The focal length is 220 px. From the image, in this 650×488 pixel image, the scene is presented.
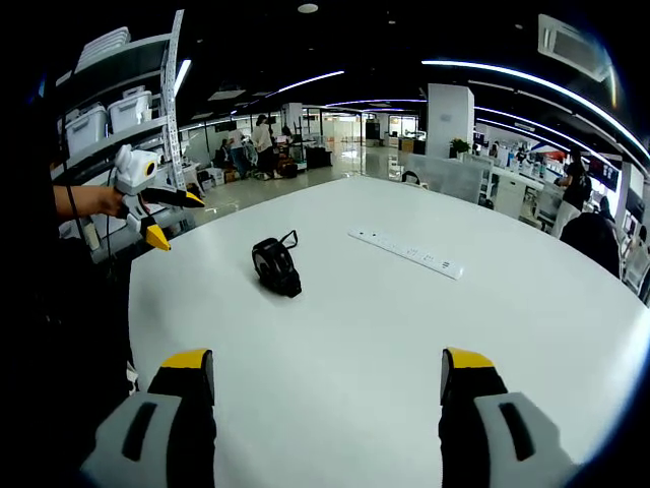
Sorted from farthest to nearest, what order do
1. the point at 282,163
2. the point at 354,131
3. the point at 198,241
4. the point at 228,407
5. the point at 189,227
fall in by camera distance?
the point at 354,131 > the point at 282,163 > the point at 189,227 > the point at 198,241 > the point at 228,407

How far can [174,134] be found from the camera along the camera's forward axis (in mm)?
770

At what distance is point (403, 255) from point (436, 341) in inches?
8.99

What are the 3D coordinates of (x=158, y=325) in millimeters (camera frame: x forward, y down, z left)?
(290, 140, 314)

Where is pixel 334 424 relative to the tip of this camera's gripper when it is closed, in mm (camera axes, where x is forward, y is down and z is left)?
(55, 130, -3)

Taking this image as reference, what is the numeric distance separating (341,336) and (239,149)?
544.2 cm

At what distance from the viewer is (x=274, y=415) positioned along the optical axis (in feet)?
0.622

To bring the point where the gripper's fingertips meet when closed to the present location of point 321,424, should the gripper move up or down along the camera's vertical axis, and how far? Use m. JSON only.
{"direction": "down", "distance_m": 0.131}

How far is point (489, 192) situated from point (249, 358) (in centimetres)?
304.1

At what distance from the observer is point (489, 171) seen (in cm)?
207.1

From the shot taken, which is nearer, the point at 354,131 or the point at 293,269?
the point at 293,269

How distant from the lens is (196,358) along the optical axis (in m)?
0.082

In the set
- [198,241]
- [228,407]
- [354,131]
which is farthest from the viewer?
[354,131]

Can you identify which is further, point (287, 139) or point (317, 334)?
point (287, 139)

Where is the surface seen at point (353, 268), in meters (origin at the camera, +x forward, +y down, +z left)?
(0.430, 0.037, -0.052)

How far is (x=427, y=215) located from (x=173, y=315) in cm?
75.1

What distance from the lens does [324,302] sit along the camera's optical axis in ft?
1.157

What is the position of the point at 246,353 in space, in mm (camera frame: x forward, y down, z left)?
(266, 146, 116)

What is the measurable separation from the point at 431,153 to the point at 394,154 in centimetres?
110.9

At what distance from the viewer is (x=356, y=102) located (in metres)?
4.993

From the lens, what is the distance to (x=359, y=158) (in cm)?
521.6

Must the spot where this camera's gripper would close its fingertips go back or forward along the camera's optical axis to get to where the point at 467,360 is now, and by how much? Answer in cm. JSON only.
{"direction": "back", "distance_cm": 4.8}

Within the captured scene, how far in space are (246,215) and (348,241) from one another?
40.5 cm

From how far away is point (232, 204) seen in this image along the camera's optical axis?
10.138 ft

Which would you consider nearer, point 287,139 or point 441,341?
point 441,341

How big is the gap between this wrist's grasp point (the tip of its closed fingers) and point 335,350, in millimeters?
164

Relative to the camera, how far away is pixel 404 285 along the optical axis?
0.378 meters
